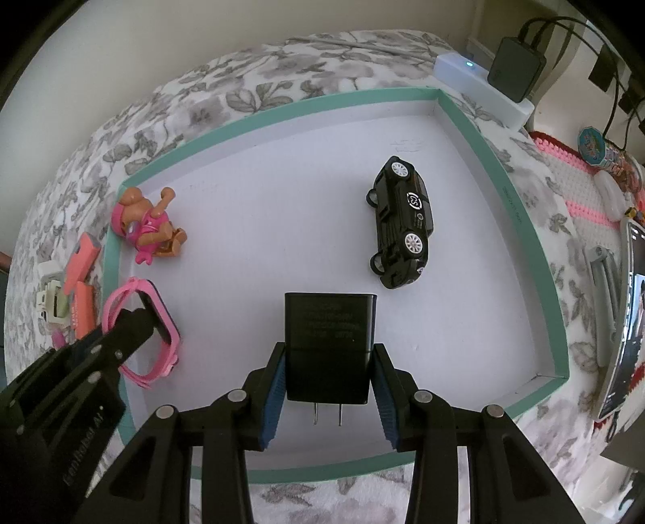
the white tray seen at (272,208) / the black plug charger seen at (327,328) distance - 0.094 m
the black plug charger seen at (327,328) span across - 0.036 m
